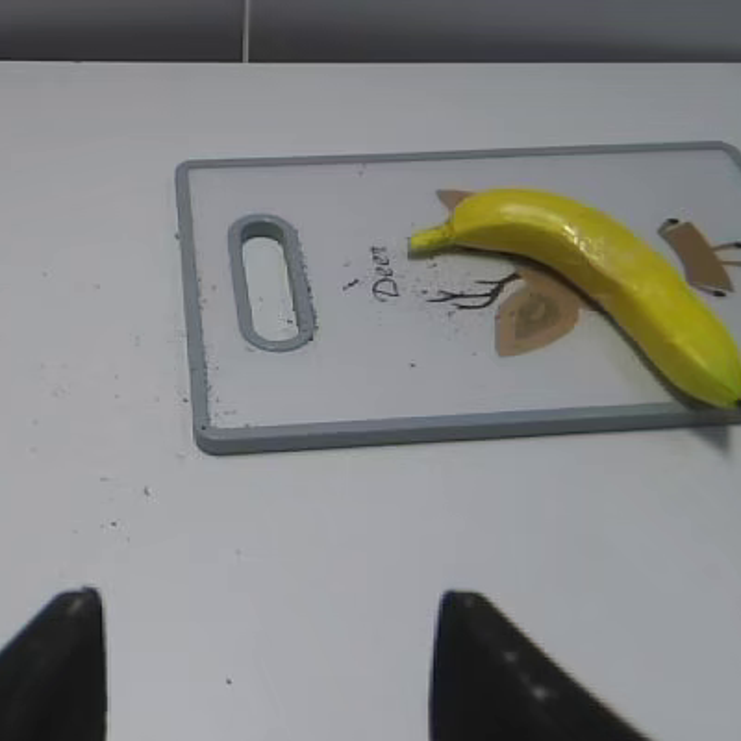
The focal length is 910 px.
Please say if the board at (213, 315) is on the left or right of the tool.
Answer:
left
Please say if the banana at (601, 276) is on the left or right of the tool.
Answer:
right
Quick check: fingertips to the banana at (601, 276), along the approach axis, how far? Roughly is fine.
Answer:
0.37 metres
Along the gripper's pointing direction, would the board at (213, 315) lie beyond a 0.3 metres advance? Yes or no?
Answer:
yes
